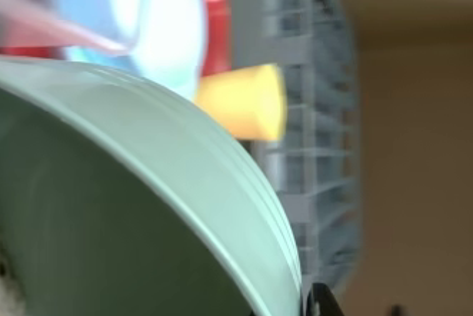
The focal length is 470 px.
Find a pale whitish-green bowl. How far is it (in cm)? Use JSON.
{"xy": [130, 198], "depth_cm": 10.7}
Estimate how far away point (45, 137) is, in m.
0.102
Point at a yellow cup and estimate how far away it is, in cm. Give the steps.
Location: (240, 95)
Opposite edges: (236, 70), (245, 139)
Size in the image = sqrt((245 - 236)^2 + (139 - 70)^2) = 70 px
Actual size ≈ 6.6 cm
Depth = focal length * actual size / size in the image = 470 * 6.6 / 70 = 44.3 cm
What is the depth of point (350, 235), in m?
0.999
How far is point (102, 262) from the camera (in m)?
0.115
